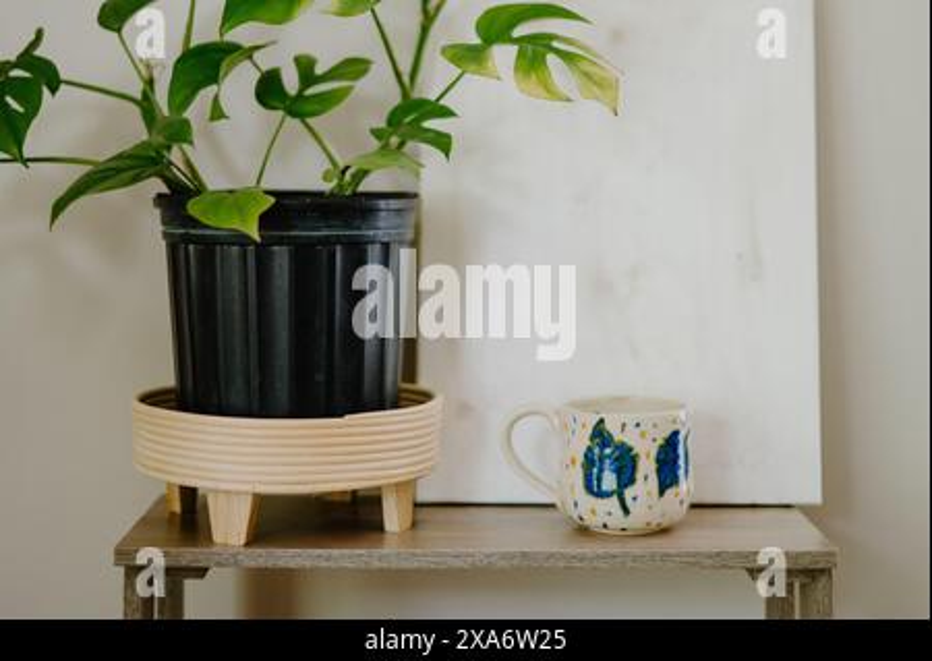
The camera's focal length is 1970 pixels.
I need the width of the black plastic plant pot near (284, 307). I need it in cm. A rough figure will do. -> 18 cm
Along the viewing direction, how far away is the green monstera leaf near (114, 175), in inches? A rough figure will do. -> 49 in
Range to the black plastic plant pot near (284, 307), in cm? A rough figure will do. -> 126 cm
